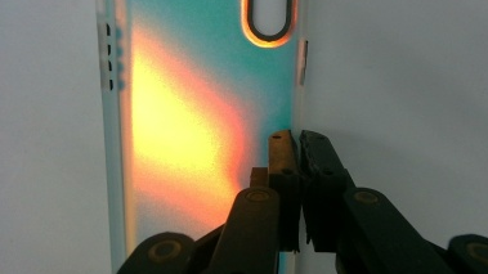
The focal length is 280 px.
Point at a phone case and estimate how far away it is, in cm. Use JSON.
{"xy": [200, 75], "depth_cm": 10.5}
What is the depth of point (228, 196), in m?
0.112
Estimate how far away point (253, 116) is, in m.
0.107
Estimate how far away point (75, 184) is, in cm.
11.5
